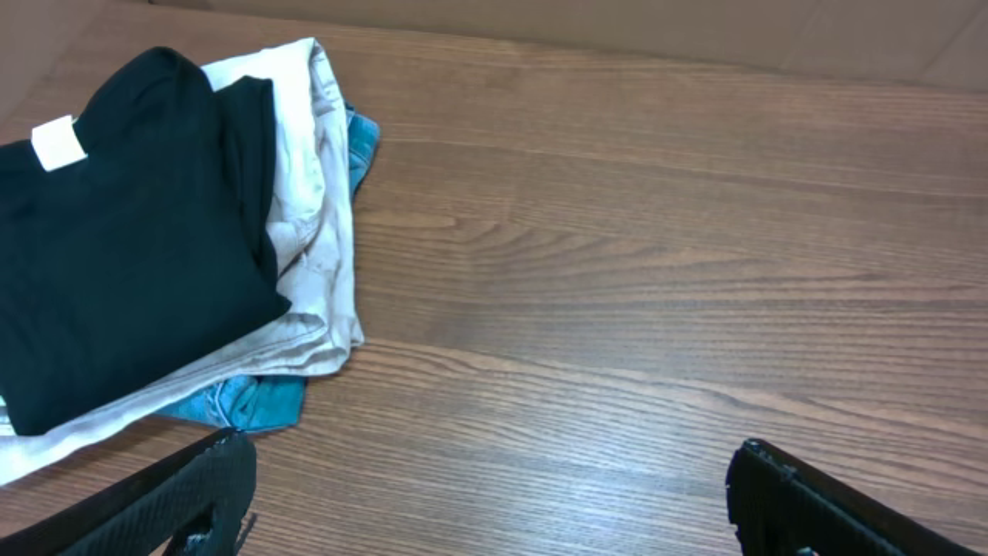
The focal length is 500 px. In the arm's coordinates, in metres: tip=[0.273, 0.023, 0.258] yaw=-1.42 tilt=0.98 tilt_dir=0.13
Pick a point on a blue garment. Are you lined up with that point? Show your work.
Blue garment: at (252, 403)
Spot straight below the gripper: (482, 533)
Offset right in the image ≈ -0.155 m
Offset up in the image ≈ 0.074 m
Image right, in the arm's axes = (cos(yaw), sin(yaw)) = (cos(-1.42), sin(-1.42)) = (0.150, -0.989)
Image up, in the arm's axes = (-sin(yaw), cos(yaw)) = (0.989, 0.150)
Move = offset right × image right + offset up × image up = -0.155 × (0.150, -0.989) + 0.074 × (0.989, 0.150) = (0.050, 0.164) m
Target = tip + move = (0.273, 0.023) + (0.050, 0.164) = (0.323, 0.187) m
Distance to move = √(0.050² + 0.164²) = 0.171 m
Lined up (within 0.02 m)? 0.171 ≥ 0.02, so no
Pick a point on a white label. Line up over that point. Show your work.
White label: at (56, 145)
Spot straight below the gripper: (482, 533)
Offset right in the image ≈ -0.292 m
Offset up in the image ≈ 0.224 m
Image right, in the arm's axes = (cos(yaw), sin(yaw)) = (cos(-1.42), sin(-1.42)) = (0.150, -0.989)
Image up, in the arm's axes = (-sin(yaw), cos(yaw)) = (0.989, 0.150)
Move = offset right × image right + offset up × image up = -0.292 × (0.150, -0.989) + 0.224 × (0.989, 0.150) = (0.178, 0.322) m
Target = tip + move = (0.273, 0.023) + (0.178, 0.322) = (0.451, 0.345) m
Distance to move = √(0.178² + 0.322²) = 0.368 m
Lined up to begin with (within 0.02 m)? 0.368 ≥ 0.02, so no
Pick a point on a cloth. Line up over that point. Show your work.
Cloth: at (135, 288)
Spot straight below the gripper: (482, 533)
Offset right in the image ≈ -0.193 m
Offset up in the image ≈ 0.112 m
Image right, in the arm's axes = (cos(yaw), sin(yaw)) = (cos(-1.42), sin(-1.42)) = (0.150, -0.989)
Image up, in the arm's axes = (-sin(yaw), cos(yaw)) = (0.989, 0.150)
Move = offset right × image right + offset up × image up = -0.193 × (0.150, -0.989) + 0.112 × (0.989, 0.150) = (0.082, 0.208) m
Target = tip + move = (0.273, 0.023) + (0.082, 0.208) = (0.355, 0.231) m
Distance to move = √(0.082² + 0.208²) = 0.224 m
Lined up to begin with (within 0.02 m)? 0.224 ≥ 0.02, so no
